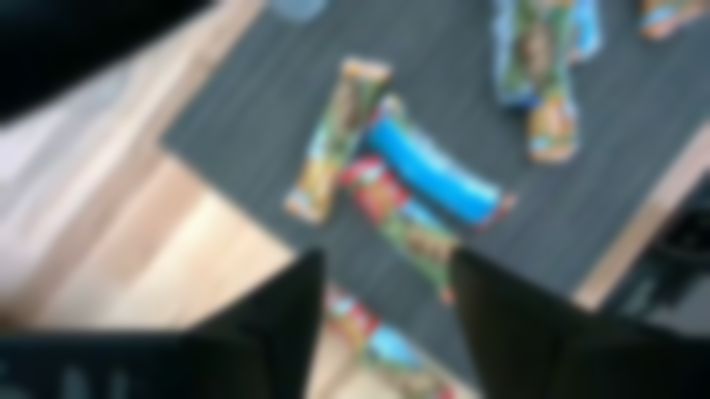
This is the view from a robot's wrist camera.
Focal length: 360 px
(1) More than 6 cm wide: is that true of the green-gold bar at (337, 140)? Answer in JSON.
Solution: {"result": false}
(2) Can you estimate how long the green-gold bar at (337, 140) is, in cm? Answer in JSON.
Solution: {"result_cm": 14.0}
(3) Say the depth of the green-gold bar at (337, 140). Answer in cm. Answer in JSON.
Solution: {"result_cm": 27.9}
